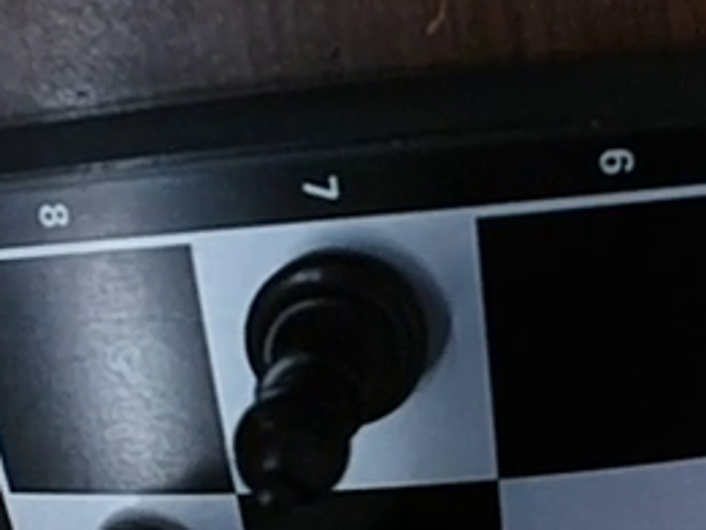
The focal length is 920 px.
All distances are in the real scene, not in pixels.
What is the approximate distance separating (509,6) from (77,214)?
0.056 metres

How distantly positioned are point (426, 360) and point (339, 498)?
21mm

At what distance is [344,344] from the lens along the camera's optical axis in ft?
0.300

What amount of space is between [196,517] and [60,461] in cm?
1.9

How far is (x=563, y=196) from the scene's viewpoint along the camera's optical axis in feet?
0.312

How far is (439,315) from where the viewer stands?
0.100 m

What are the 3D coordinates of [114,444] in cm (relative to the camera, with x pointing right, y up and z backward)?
(-2.9, -2.2, -10.9)

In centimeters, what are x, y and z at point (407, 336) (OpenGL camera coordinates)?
(0.6, -0.8, -9.7)

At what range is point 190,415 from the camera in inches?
4.21

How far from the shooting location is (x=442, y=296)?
0.326 feet

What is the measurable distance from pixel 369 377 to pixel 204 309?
2.2 centimetres

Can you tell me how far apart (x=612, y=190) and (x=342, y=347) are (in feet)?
0.107

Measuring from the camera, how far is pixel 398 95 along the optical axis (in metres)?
0.096

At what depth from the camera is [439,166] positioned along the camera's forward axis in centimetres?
9.6

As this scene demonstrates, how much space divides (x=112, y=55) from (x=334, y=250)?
4.0cm

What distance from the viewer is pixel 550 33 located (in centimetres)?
10.6

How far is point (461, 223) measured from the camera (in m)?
0.097

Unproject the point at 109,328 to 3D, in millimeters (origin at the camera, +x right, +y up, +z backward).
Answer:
(-28, -8, -105)
